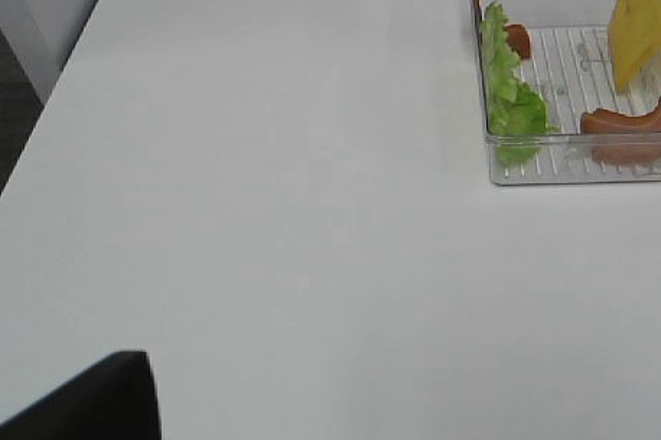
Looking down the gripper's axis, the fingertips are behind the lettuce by 36.8 cm.
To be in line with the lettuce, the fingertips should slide 6.9 cm right.
